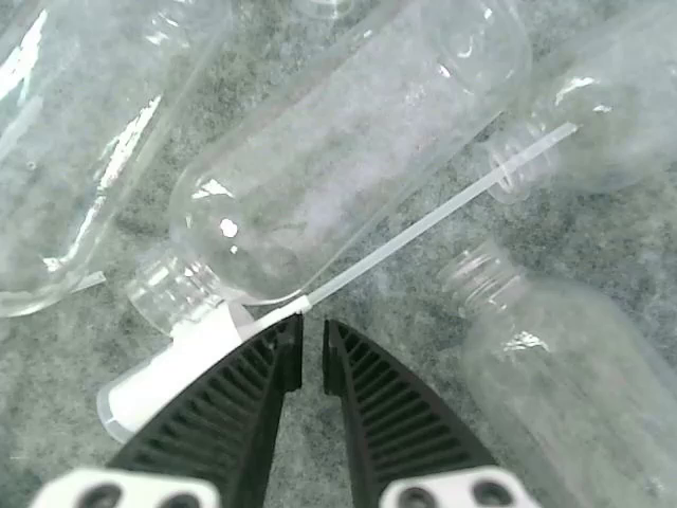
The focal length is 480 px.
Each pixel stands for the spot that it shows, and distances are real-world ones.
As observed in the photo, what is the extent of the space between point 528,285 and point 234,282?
0.088m

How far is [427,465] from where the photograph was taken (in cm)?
8.3

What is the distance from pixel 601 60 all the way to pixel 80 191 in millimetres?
167

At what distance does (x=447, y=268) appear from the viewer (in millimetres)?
144

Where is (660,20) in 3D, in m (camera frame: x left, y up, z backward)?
(-0.104, 0.078, -0.157)

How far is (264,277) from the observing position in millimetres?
141

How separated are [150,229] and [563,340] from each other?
0.417 ft

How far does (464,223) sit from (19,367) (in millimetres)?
136

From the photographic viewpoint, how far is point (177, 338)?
0.132 m

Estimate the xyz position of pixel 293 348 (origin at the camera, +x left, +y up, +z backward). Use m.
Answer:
(0.014, -0.023, -0.119)

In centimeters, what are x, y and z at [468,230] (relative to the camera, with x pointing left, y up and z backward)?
(-3.7, 0.8, -14.6)

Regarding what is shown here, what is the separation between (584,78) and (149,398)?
0.161 meters

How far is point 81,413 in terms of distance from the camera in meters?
0.134

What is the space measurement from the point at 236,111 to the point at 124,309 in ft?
0.221

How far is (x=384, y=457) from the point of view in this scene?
0.085m

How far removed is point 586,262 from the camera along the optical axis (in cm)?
14.7

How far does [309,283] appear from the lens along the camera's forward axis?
14.2 centimetres

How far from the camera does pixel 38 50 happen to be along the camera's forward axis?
146mm
